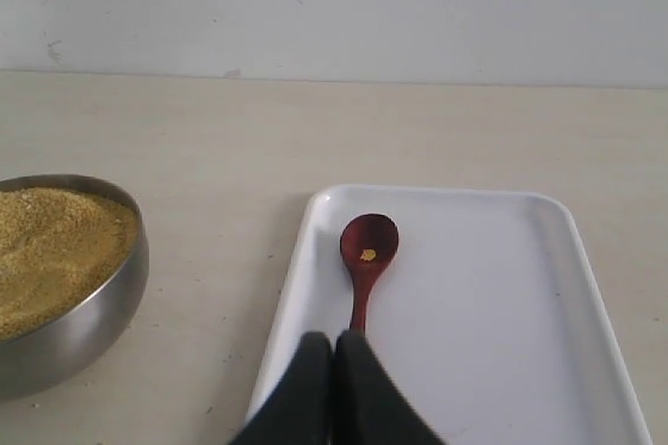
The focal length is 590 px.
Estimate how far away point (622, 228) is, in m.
0.445
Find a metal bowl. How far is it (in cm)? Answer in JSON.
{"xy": [28, 364], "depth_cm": 27.7}
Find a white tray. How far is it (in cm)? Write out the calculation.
Location: (489, 329)
Edge pixels: (286, 280), (630, 383)
Span in the image = √((630 − 286)² + (383 − 280)²) = 359 px
True span ≈ 21.1 cm
Depth = focal length × true span ÷ span in the image = 590 × 21.1 ÷ 359 = 34.7 cm
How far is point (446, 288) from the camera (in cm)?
39.5
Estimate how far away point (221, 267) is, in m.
0.417
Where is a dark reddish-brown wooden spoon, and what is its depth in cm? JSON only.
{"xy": [370, 236], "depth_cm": 42.9}
